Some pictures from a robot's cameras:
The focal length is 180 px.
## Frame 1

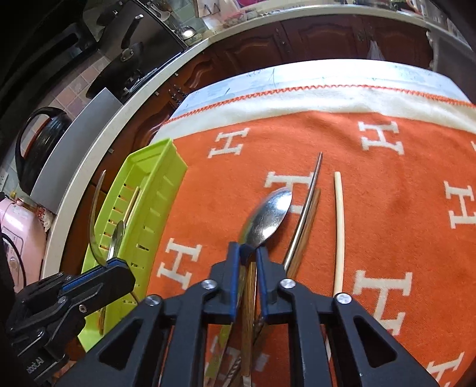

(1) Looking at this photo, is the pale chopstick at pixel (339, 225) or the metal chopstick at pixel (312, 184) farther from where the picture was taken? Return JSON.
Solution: {"value": "metal chopstick"}
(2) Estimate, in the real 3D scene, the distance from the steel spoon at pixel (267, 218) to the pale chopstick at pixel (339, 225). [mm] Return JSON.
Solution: {"value_mm": 52}
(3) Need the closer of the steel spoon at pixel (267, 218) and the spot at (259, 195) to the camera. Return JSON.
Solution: {"value": "steel spoon at pixel (267, 218)"}
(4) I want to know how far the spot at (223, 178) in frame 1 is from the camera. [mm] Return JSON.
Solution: {"value_mm": 189}
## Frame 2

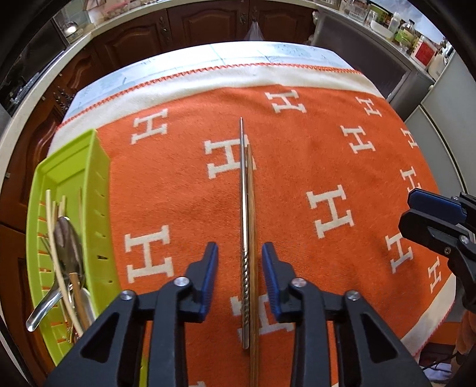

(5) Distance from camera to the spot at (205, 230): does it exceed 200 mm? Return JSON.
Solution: {"value": false}
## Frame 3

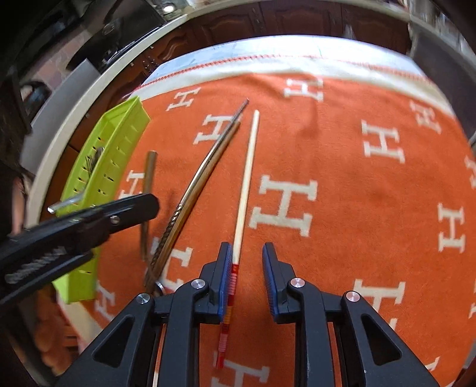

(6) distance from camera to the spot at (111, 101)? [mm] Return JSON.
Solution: {"value_mm": 364}
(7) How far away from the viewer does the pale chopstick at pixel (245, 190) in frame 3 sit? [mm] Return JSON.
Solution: {"value_mm": 146}
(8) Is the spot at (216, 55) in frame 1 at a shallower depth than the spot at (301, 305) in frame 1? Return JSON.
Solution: {"value": false}
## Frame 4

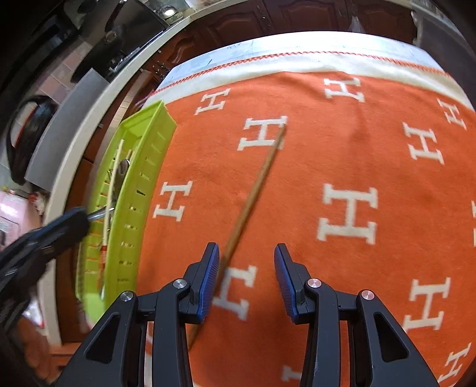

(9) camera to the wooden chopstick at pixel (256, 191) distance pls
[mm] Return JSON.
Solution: {"value_mm": 156}
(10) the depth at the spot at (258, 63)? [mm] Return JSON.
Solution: {"value_mm": 225}
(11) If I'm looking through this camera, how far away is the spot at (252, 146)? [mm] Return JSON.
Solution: {"value_mm": 173}
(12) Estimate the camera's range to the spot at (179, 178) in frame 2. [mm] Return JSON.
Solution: {"value_mm": 166}
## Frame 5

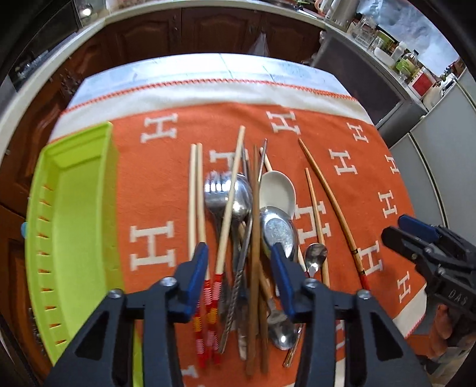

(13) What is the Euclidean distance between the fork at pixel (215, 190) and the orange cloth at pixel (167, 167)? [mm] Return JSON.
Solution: {"value_mm": 67}
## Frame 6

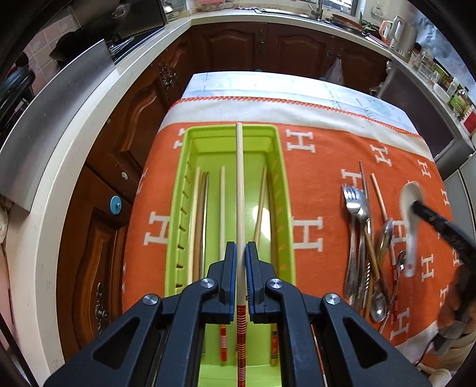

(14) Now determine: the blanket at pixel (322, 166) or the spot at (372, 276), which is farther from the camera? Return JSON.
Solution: {"value": "blanket at pixel (322, 166)"}
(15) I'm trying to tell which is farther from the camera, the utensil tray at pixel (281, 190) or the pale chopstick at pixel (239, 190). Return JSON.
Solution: {"value": "utensil tray"}
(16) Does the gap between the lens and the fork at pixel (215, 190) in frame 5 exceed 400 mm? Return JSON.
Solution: {"value": false}
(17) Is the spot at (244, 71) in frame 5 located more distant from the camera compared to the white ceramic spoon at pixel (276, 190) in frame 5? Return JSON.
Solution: {"value": true}
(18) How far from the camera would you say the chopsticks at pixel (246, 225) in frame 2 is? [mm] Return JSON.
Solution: {"value_mm": 150}
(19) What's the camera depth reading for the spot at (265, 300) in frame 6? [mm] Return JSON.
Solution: {"value_mm": 72}
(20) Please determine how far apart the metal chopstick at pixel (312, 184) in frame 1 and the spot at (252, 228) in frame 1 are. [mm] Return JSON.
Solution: {"value_mm": 64}
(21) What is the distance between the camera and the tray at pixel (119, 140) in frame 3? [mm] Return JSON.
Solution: {"value_mm": 187}
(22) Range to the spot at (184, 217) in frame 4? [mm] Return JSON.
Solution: {"value_mm": 175}
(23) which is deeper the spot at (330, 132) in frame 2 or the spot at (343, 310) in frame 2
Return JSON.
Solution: {"value": "spot at (330, 132) in frame 2"}
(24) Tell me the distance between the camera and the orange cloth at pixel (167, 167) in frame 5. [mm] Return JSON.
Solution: {"value_mm": 192}
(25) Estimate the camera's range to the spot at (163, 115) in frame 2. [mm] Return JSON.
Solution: {"value_mm": 193}
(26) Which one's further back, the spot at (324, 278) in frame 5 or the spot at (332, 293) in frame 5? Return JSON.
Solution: {"value": "spot at (324, 278) in frame 5"}
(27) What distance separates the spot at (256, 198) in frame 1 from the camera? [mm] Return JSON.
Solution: {"value_mm": 160}
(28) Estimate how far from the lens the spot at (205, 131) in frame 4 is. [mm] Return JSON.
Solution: {"value_mm": 205}
